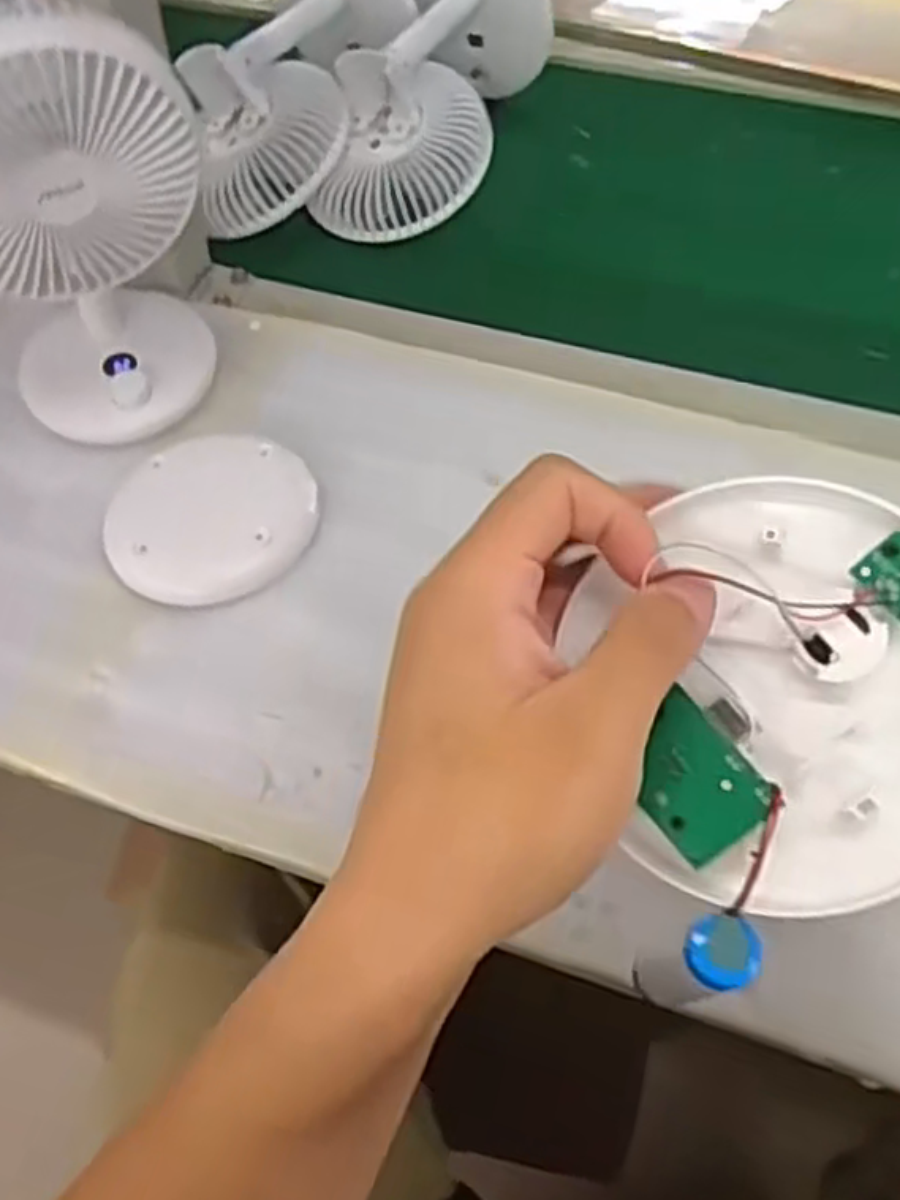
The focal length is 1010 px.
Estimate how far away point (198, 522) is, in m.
0.498
